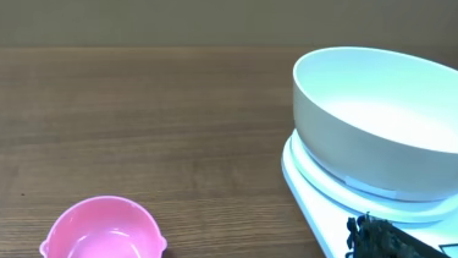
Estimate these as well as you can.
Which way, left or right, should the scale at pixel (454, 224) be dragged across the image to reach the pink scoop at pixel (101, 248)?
left
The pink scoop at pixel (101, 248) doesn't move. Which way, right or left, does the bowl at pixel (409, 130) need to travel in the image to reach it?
left
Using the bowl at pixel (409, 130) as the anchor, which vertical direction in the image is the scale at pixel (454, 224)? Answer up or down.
down
